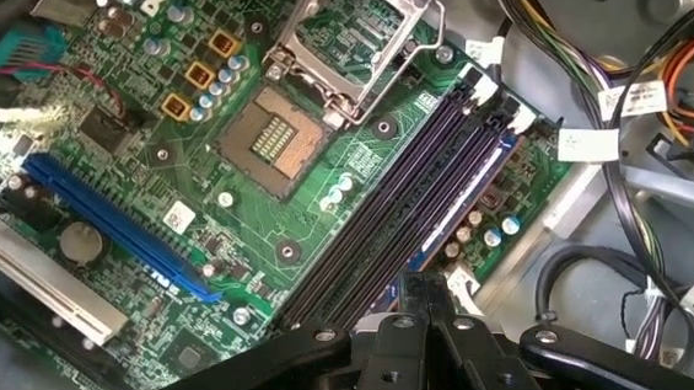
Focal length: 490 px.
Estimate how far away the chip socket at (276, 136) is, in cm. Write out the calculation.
True span ~ 4.0 cm
Edges: (247, 174), (299, 107)
Span in the image = sqrt((299 - 247)**2 + (174 - 107)**2) = 85 px
Distance from the camera = focal length * true span / span in the image = 490 * 4.0 / 85 = 23.1 cm
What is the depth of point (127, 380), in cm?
23.7
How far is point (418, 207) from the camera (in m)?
0.22
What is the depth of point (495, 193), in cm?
22.0
